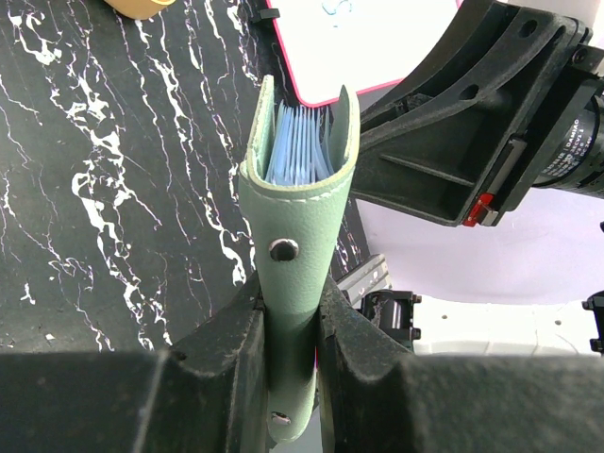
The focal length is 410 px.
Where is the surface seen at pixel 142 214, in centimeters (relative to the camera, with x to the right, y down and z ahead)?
(-15.0, -1.1, 38.3)

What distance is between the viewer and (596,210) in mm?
635

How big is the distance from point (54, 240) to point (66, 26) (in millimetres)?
190

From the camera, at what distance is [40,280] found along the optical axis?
0.30 m

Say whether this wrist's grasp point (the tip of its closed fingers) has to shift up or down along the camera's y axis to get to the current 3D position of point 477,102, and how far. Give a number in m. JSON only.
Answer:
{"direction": "up", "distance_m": 0.075}

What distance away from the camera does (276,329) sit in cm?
11.0

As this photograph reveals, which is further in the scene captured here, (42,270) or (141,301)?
(141,301)

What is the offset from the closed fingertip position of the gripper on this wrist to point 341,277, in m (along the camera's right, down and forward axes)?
(0.069, 0.067, 0.539)

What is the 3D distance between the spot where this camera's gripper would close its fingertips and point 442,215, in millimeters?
101

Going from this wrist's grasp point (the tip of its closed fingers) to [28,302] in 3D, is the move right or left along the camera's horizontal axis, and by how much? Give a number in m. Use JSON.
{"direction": "left", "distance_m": 0.193}

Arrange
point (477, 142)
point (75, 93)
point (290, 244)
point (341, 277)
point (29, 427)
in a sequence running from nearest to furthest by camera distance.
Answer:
1. point (29, 427)
2. point (290, 244)
3. point (477, 142)
4. point (75, 93)
5. point (341, 277)

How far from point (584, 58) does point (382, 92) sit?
0.62 m

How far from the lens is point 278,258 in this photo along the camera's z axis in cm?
9.4

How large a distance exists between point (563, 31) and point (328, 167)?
135 millimetres

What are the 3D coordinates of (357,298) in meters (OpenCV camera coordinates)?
(0.097, 0.127, 0.719)

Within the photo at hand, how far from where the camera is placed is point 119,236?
1.176 feet

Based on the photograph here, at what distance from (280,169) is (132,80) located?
1.219 ft

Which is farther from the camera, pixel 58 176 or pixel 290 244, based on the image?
pixel 58 176

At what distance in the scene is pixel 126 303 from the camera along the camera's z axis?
13.86 inches

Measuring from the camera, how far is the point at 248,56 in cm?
58.1

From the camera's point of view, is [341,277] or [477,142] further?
[341,277]

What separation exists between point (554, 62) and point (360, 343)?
0.523 ft

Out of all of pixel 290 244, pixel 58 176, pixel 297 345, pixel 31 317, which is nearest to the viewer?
pixel 290 244

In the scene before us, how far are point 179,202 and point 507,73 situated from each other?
0.33 m

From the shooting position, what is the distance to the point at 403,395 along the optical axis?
0.03m

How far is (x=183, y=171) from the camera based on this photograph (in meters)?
0.44

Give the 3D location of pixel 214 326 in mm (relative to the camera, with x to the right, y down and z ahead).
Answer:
(-20, 23, 92)
